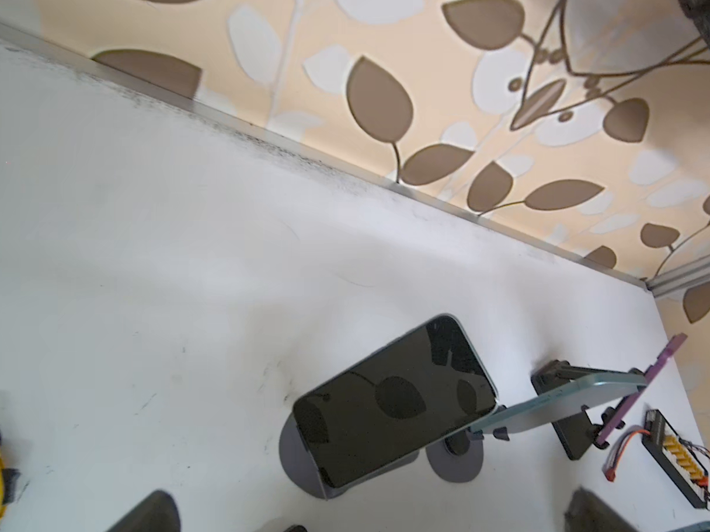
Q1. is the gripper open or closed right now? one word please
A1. open

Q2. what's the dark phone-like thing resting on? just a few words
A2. a grey stand

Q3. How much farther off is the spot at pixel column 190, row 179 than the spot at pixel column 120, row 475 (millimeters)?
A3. 125 millimetres

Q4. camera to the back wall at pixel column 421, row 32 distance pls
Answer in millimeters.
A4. 401 millimetres

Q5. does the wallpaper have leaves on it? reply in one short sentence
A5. yes, the wallpaper has brown and white leaves on it.

